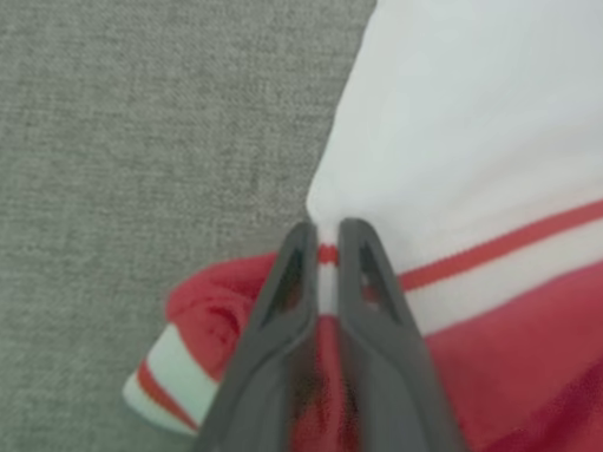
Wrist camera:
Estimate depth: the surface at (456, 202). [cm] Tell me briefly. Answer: From where the picture was taken, the surface at (456, 202) is about 11.2 cm away.
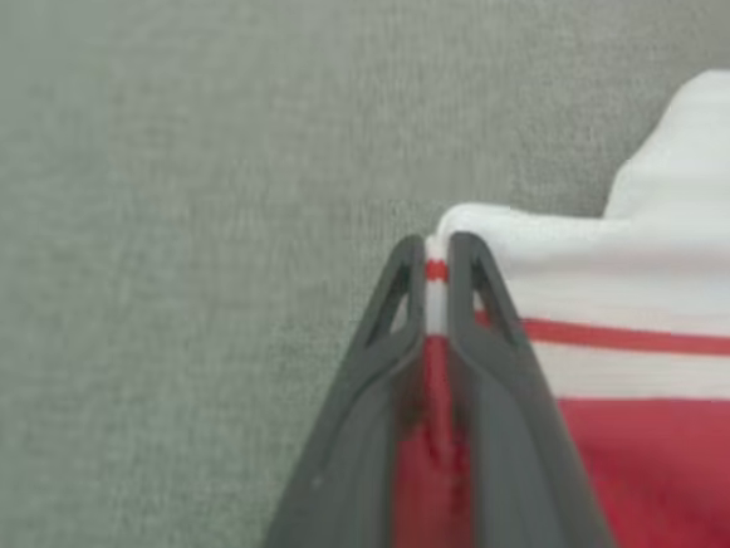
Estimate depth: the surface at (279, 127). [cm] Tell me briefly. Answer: From where the picture was taken, the surface at (279, 127) is about 17.7 cm away.
